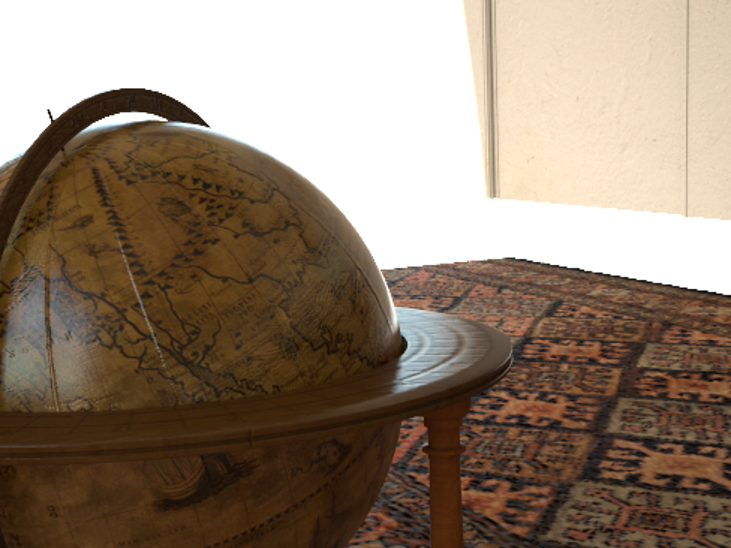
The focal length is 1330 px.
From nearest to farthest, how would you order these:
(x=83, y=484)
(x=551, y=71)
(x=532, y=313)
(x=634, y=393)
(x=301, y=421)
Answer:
(x=301, y=421) < (x=83, y=484) < (x=634, y=393) < (x=532, y=313) < (x=551, y=71)

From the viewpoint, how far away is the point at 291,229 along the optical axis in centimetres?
207

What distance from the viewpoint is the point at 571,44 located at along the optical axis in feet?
57.2

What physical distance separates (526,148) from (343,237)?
1677 centimetres

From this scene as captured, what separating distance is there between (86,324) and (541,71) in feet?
54.9

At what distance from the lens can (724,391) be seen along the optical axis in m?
6.19

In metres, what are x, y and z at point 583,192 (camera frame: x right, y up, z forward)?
(2.77, 1.03, 17.42)

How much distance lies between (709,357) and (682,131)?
28.3 ft

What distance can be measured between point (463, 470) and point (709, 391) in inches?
67.1

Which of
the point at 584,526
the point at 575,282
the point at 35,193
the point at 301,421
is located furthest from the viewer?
the point at 575,282

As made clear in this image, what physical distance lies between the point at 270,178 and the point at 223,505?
54 cm

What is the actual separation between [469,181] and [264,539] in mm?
18365

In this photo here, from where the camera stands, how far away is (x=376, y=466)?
217 cm

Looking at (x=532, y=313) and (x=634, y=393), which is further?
(x=532, y=313)

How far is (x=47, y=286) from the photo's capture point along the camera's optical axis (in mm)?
1916

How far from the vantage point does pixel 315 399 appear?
1886 millimetres

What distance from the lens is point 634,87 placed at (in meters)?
16.2

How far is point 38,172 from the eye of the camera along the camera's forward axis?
79.7 inches

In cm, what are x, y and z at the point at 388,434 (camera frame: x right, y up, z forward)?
(4, -27, 219)

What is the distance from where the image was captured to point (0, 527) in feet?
6.34

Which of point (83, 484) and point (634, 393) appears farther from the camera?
point (634, 393)

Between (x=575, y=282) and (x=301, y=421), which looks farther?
(x=575, y=282)

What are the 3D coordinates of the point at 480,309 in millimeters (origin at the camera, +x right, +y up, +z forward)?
(761, -241, 8988)
